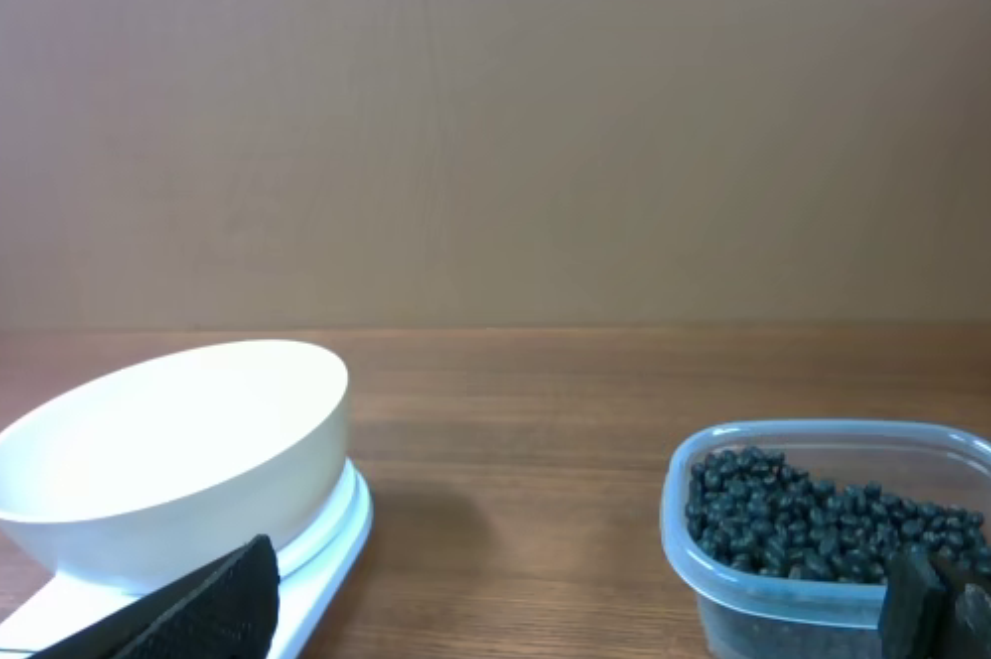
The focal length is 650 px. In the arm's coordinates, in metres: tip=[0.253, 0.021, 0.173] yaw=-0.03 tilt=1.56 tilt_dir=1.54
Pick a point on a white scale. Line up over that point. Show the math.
White scale: pixel (70, 604)
Spot straight below the gripper: below the picture
Error right in the picture ≈ -0.272 m
Error up in the picture ≈ 0.161 m
Picture right, in the arm's axes = (cos(yaw), sin(yaw)) = (cos(-0.03), sin(-0.03)) = (1.000, -0.030)
Picture up, in the arm's axes = (-sin(yaw), cos(yaw)) = (0.030, 1.000)
Move = error right × picture right + error up × picture up = -0.272 × (1.000, -0.030) + 0.161 × (0.030, 1.000) = (-0.267, 0.169) m
Target = tip + move = (0.253, 0.021) + (-0.267, 0.169) = (-0.014, 0.190) m
Length of the move = √((-0.267)² + 0.169²) = 0.316 m
Lined up before the move (within 0.02 m)? 0.316 ≥ 0.02, so no
